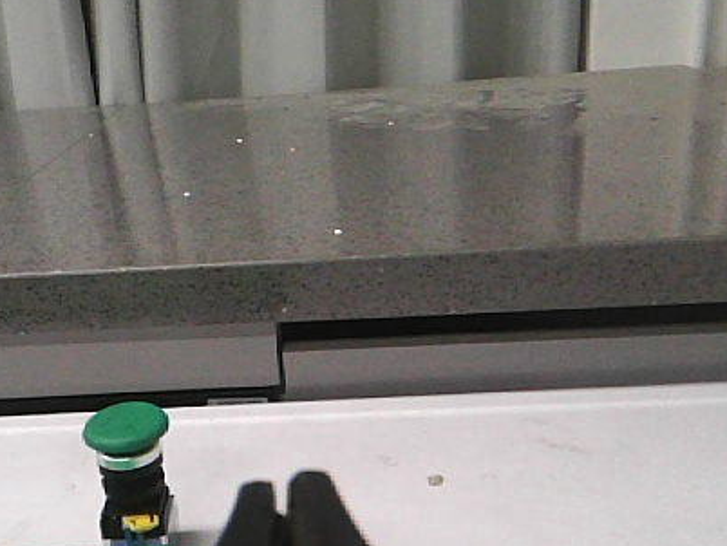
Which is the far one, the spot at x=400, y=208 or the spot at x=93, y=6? The spot at x=93, y=6 is more distant.
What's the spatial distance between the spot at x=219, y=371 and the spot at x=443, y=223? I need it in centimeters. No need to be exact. It's about 17 cm.
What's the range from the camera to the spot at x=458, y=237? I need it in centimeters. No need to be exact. Roughly 55 cm from the viewpoint.
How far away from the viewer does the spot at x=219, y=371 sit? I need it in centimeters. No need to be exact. That's 56 cm.
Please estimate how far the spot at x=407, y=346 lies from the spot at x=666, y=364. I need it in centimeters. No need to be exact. About 16 cm apart.
